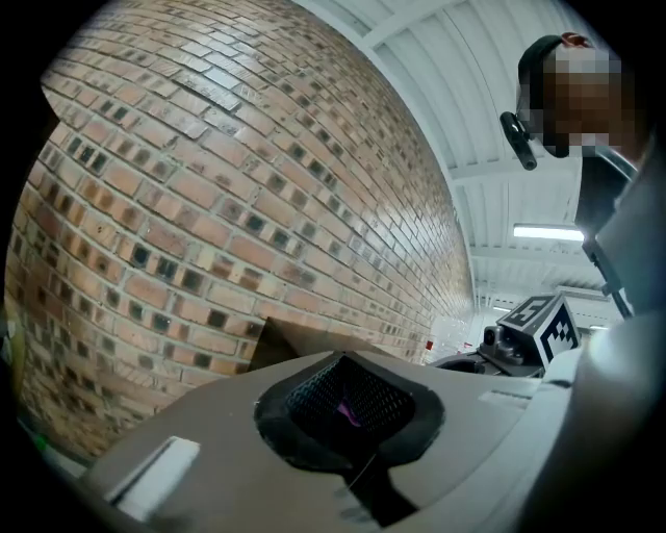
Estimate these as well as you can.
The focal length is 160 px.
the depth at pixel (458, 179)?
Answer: 132.6 centimetres
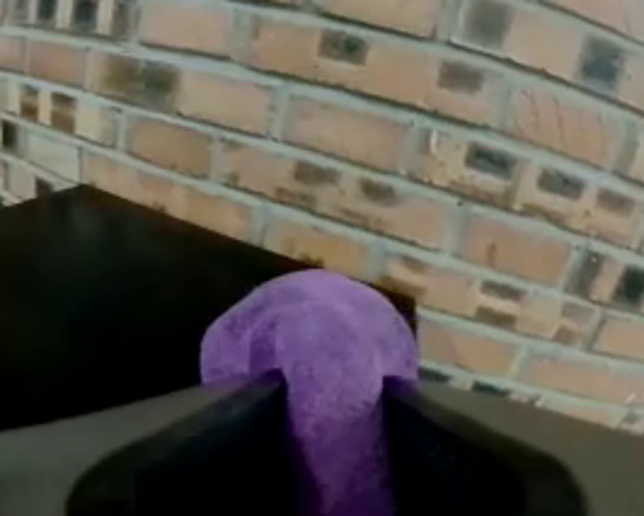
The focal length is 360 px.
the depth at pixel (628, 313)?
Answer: 32.3 centimetres
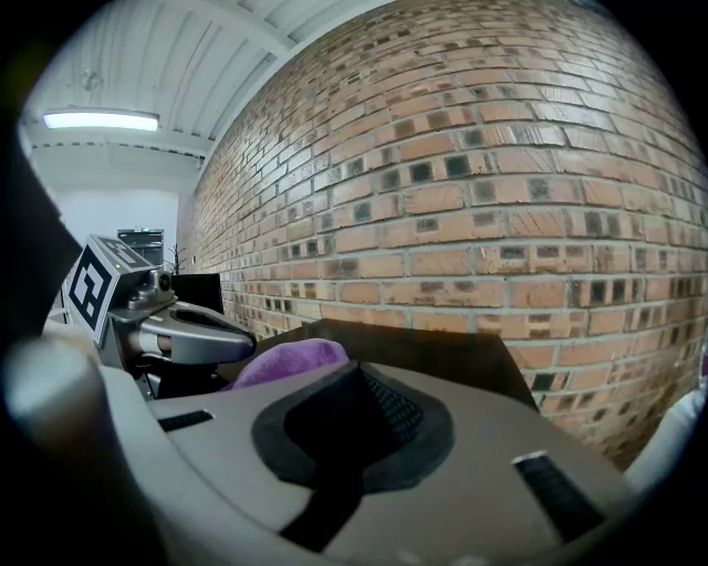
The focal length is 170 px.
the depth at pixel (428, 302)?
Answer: 31.0 centimetres
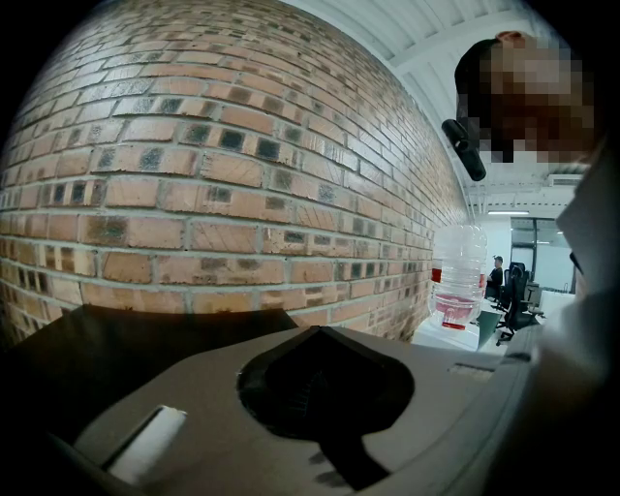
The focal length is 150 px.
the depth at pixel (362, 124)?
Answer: 39.4 centimetres
